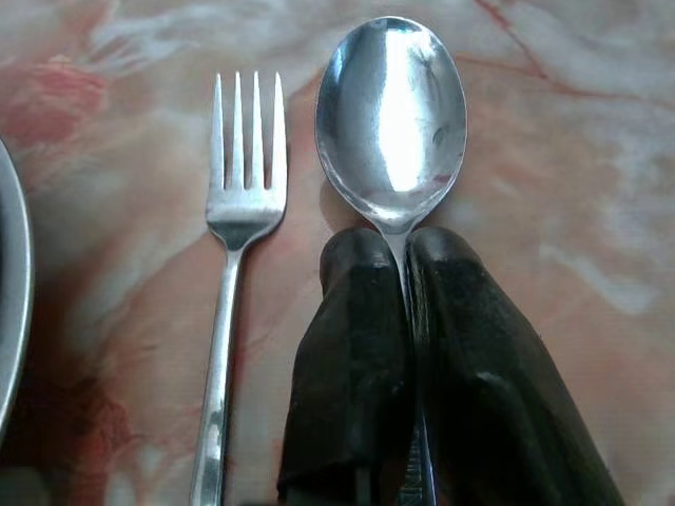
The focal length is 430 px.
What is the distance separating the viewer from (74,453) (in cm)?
9.6

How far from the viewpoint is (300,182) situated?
12.5cm

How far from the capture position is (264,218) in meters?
0.119

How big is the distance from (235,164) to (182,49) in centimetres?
6.7

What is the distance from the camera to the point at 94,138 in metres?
0.141

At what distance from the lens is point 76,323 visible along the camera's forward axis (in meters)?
0.110

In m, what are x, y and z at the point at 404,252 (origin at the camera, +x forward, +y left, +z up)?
(0.105, -0.017, -0.001)

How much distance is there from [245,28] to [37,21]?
8.4cm

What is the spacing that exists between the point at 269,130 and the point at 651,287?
0.393ft

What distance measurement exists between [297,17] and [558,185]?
117mm

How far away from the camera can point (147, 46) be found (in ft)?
0.533

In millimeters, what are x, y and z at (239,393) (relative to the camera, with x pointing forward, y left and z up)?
(99, 22, -33)

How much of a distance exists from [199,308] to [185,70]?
0.095 meters

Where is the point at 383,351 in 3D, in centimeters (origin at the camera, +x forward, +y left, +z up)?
(6.0, -0.7, -1.4)

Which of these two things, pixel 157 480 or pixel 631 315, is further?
pixel 631 315

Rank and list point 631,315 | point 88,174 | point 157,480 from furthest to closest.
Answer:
point 88,174, point 631,315, point 157,480

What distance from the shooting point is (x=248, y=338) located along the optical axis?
0.105 m

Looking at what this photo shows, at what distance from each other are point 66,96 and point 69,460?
0.122m

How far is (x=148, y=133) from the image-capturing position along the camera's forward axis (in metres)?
0.141

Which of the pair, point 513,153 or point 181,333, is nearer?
point 181,333

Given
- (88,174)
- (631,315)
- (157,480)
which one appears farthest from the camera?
(88,174)

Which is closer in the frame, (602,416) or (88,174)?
(602,416)

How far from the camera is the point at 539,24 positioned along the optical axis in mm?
168
